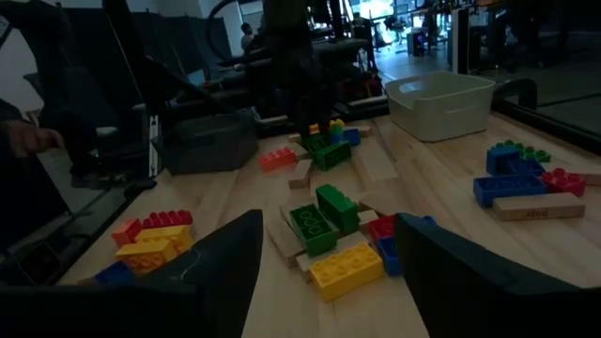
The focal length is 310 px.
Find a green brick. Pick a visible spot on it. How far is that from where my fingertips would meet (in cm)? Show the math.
Where the fingertips would meet: pixel (333, 222), depth ~ 10.9 cm
Green brick: pixel (315, 234), depth ~ 30.9 cm
Forward = object depth - fingertip depth = 30.9 - 10.9 = 20.0 cm
Right of the fingertips ~ 0.2 cm
Down from the fingertips ~ 4.6 cm
Distance = sqrt(forward**2 + right**2 + down**2) = sqrt(20.0**2 + 0.2**2 + 4.6**2) = 20.5 cm
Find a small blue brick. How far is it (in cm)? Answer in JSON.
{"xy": [351, 132], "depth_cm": 59.9}
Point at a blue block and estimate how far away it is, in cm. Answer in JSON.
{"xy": [508, 186], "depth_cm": 34.3}
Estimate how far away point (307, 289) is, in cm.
29.6
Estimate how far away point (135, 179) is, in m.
0.673
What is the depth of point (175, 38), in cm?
314.3
